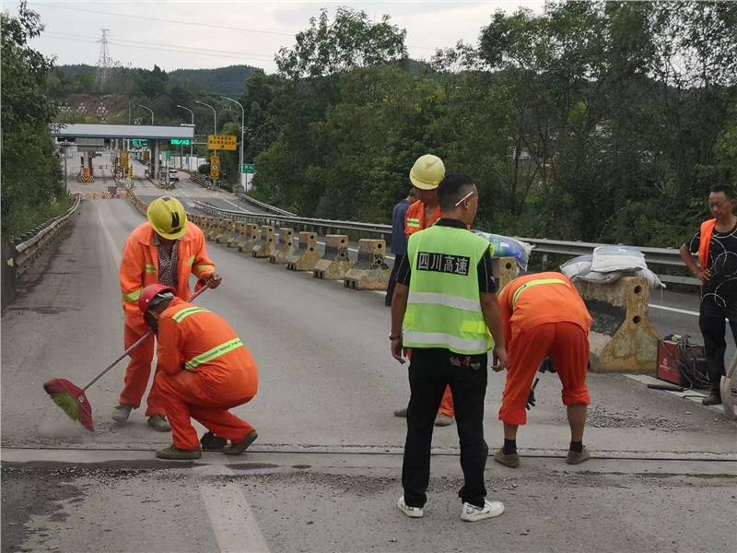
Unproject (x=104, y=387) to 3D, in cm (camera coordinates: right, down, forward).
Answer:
(-237, 99, 808)

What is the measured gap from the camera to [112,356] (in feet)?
31.8

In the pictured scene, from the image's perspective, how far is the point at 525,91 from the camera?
31.9 m

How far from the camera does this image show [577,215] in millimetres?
28516

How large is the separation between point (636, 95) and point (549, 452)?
73.0ft

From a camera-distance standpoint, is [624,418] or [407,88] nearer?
[624,418]

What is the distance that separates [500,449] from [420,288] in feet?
5.57

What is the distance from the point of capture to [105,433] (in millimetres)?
6547

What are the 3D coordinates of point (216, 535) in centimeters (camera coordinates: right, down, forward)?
(-76, 129, 450)

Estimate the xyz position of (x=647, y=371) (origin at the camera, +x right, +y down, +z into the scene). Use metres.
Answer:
(2.72, 0.93, 8.79)

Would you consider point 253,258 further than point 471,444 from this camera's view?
Yes

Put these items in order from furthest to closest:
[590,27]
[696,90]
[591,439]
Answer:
[590,27] → [696,90] → [591,439]

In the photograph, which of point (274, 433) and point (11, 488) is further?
point (274, 433)

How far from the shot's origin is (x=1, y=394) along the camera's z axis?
7.72 m

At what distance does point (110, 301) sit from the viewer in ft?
48.4

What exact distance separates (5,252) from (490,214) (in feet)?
83.0

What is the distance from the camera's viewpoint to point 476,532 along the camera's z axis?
4.58 metres

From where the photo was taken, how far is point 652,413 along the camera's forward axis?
7.27 meters

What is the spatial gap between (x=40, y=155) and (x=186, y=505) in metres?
29.7

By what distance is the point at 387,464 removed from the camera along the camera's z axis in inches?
226

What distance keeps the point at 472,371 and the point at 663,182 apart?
2213 centimetres

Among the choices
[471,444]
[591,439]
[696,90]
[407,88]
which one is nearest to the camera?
[471,444]

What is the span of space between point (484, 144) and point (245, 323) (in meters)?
24.9
